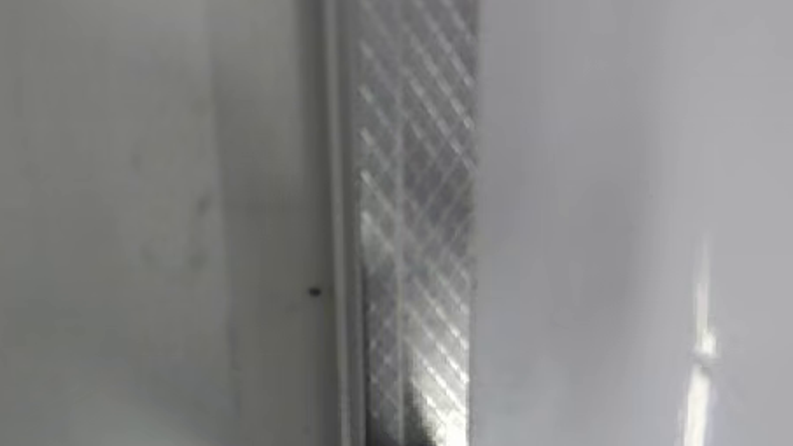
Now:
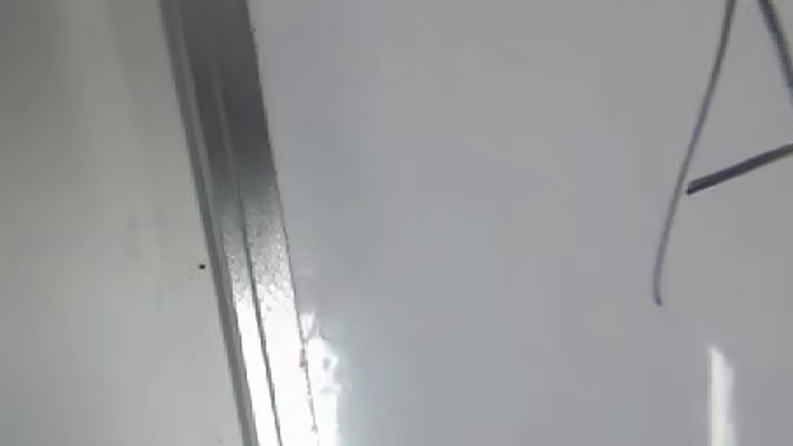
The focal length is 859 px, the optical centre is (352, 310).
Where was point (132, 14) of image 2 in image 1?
out of view
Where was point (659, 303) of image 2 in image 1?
out of view
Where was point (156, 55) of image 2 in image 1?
out of view
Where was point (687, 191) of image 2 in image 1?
out of view
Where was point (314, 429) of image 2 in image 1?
out of view
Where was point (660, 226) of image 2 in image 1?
out of view
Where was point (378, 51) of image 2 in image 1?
out of view
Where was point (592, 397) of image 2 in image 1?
out of view
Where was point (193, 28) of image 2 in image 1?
out of view
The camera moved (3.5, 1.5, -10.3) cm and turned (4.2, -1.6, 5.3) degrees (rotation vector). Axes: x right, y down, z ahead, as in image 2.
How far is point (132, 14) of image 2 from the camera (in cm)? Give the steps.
In image 1: out of view, so can't triangulate
Depth ≈ 19.9 cm
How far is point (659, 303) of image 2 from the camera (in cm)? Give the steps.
In image 1: out of view, so can't triangulate
Depth ≈ 25.2 cm
